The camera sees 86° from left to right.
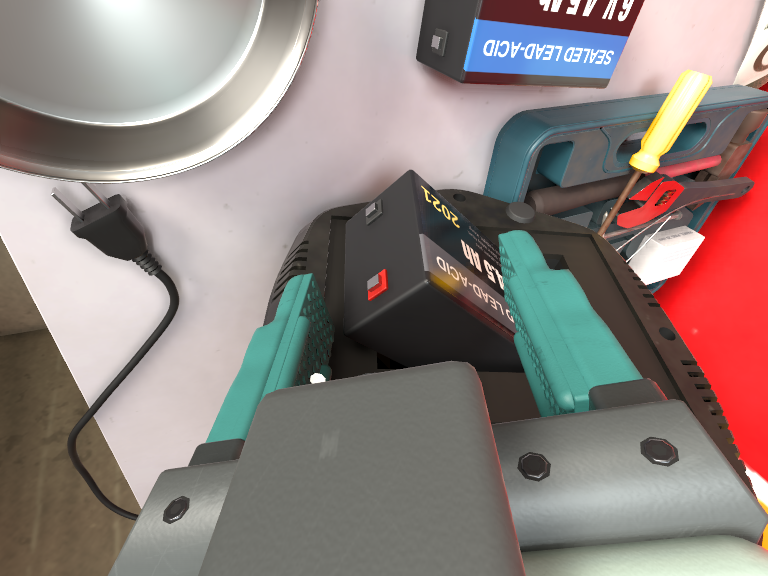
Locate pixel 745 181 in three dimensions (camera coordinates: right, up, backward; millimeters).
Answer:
(318, 94, -365)

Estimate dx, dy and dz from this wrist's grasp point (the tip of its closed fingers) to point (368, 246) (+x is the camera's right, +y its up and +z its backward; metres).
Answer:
(-0.017, 0.017, -0.022)

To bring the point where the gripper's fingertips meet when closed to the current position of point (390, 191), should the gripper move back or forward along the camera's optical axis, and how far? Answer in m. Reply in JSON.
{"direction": "forward", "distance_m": 0.031}

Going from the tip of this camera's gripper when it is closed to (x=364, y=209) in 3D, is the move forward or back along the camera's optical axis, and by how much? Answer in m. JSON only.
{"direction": "forward", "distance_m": 0.041}

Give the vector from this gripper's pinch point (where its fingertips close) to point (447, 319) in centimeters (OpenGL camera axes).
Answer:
(1.4, -1.3, 0.0)

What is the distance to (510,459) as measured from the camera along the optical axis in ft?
0.21

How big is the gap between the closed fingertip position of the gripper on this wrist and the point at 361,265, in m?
0.03

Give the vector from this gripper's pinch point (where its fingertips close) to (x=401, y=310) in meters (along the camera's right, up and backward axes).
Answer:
(-0.004, -0.010, 0.005)

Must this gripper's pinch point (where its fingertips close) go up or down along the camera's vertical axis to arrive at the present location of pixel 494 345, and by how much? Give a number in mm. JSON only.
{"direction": "down", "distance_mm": 25}

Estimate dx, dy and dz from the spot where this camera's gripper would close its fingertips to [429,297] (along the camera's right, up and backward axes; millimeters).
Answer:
(6, -5, 10)

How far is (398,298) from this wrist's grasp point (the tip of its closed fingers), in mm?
12

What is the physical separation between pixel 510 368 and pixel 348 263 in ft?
0.29

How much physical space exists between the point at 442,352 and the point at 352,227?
73 mm

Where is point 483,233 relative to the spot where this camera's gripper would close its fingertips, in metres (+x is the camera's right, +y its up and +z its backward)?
(0.047, 0.030, -0.079)

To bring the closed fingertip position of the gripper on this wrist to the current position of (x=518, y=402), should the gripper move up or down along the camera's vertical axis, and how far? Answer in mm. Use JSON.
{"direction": "down", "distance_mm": 48}

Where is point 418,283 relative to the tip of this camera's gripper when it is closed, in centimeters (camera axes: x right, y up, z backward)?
(0.2, 0.0, 1.4)

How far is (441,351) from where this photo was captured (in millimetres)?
175

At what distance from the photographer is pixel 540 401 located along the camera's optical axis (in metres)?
0.11

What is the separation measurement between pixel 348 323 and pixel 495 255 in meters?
0.09

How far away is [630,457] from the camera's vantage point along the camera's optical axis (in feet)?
0.20
